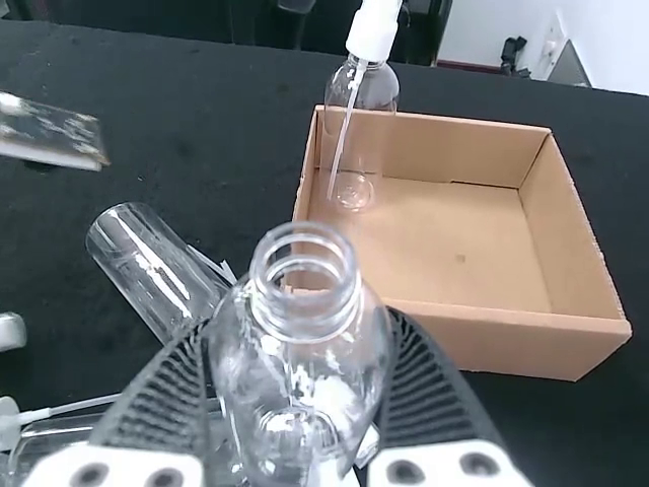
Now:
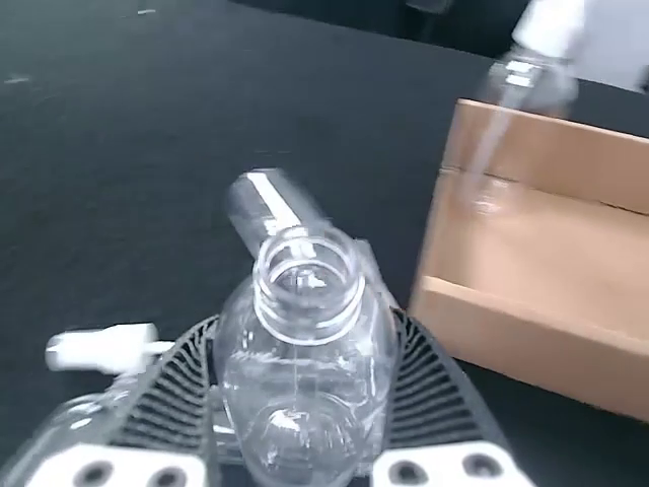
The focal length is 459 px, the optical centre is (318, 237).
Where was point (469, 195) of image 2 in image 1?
[334, 193]
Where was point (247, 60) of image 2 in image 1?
[101, 86]
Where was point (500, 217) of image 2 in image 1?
[364, 210]
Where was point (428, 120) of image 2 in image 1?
[291, 125]
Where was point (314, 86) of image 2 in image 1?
[175, 105]
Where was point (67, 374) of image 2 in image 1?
out of view
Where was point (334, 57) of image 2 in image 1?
[192, 73]
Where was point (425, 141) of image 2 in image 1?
[290, 147]
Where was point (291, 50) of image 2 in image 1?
[146, 70]
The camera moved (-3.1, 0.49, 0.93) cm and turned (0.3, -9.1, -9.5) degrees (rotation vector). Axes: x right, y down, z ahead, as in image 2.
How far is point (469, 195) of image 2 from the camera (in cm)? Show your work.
Match in image 1: (334, 193)
Lens distortion: small
Corrected for the turn = (334, 193) rotated by (-0.3, 9.1, 9.5) degrees = (415, 204)
Disparity in x = 415 - 469 = -54 px
Pixels from centre = 415 - 318 = 97 px
Depth = (focal length · move right - pixels from centre · move ahead) / disparity = (459 · (-3.1) - 97 · 0.93) / (-54) = (-1422.9 - 90.21) / (-54) = -1513.11 / (-54) = 28.0 cm
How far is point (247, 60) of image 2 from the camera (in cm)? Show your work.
Match in image 1: (101, 86)
Lens distortion: small
Corrected for the turn = (101, 86) rotated by (-0.3, 9.1, 9.5) degrees = (210, 71)
Disparity in x = 210 - 247 = -37 px
Pixels from centre = 210 - 318 = -108 px
Depth = (focal length · move right - pixels from centre · move ahead) / disparity = (459 · (-3.1) - (-108) · 0.93) / (-37) = (-1422.9 - (-100.44)) / (-37) = -1322.46 / (-37) = 35.7 cm
